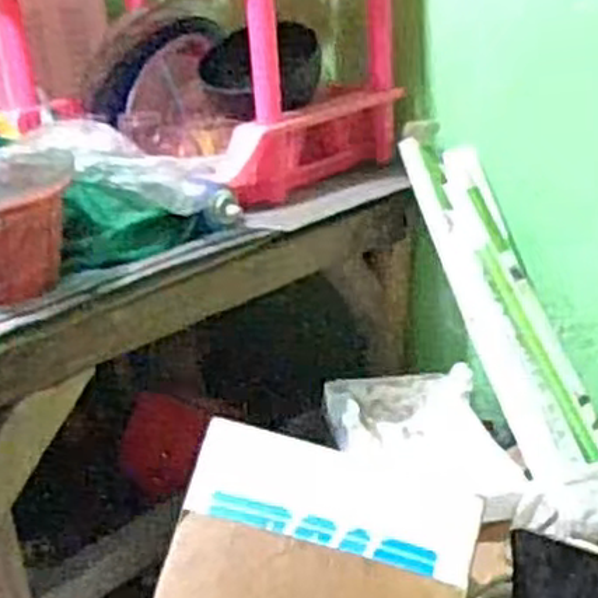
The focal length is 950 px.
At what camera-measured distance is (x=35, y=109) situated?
1.275 meters

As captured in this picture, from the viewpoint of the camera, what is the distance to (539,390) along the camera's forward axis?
112.4cm

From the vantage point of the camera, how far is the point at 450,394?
48.68 inches

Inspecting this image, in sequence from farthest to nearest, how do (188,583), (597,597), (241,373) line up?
(241,373)
(597,597)
(188,583)

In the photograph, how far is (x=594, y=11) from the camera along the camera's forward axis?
3.796 ft

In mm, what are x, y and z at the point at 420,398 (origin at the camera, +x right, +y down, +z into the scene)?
(159, 131, 1240)

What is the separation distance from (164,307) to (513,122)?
20.26 inches

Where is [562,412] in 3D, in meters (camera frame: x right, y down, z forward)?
(0.312, 0.135, 1.118)

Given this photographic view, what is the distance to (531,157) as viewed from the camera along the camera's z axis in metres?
1.227

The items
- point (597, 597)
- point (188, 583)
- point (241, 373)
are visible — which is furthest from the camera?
point (241, 373)

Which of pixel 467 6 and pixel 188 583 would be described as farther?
pixel 467 6

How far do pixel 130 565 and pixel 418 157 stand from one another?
0.582 meters

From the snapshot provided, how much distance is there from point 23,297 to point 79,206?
0.110 m

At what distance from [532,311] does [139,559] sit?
0.546m

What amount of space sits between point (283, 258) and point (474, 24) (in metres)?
0.370

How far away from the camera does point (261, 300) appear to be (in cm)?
117.0

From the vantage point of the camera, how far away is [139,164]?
960 millimetres

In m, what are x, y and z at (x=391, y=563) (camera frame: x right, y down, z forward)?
(0.081, 0.232, 0.814)

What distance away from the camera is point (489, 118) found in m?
1.235

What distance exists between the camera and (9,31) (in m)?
1.278

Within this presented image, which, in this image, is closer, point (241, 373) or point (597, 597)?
point (597, 597)

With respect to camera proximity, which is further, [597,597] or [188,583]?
[597,597]

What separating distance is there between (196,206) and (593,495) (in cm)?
52.3
